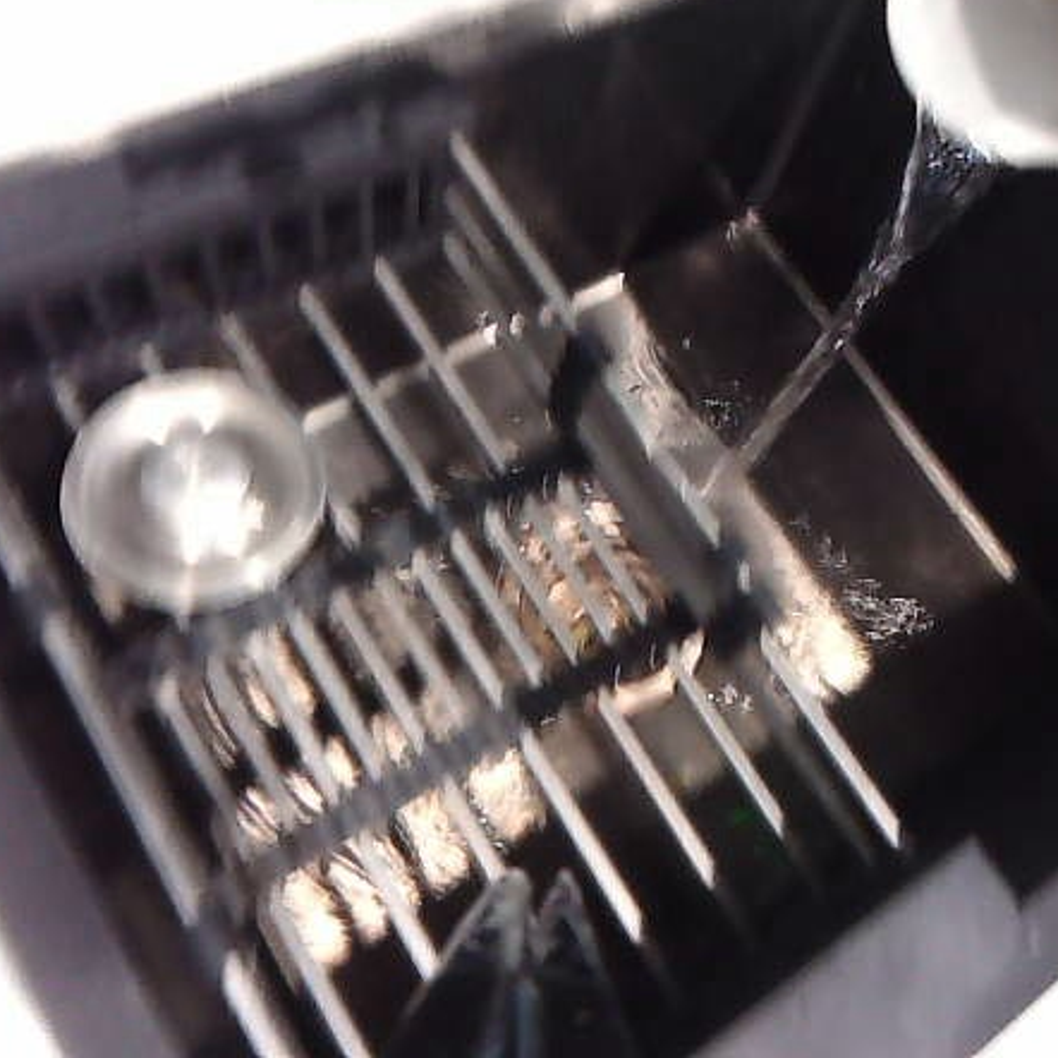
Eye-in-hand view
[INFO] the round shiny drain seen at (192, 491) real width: 89mm
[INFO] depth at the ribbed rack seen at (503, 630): 404mm
